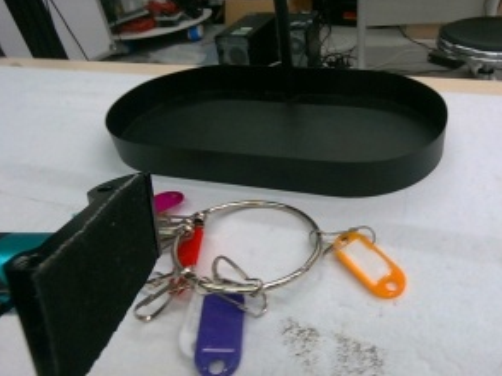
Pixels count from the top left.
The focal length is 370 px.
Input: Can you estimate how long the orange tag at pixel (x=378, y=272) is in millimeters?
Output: Roughly 47 mm.
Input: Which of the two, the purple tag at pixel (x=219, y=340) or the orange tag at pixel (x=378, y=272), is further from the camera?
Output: The orange tag.
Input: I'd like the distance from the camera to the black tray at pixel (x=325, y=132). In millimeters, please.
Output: Roughly 332 mm.
